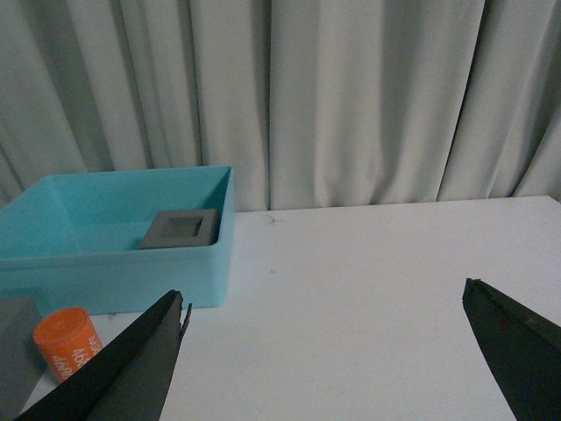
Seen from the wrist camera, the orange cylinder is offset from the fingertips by twenty centimetres to the left.
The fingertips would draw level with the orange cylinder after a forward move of fourteen centimetres.
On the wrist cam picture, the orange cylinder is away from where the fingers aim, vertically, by nineteen centimetres down.
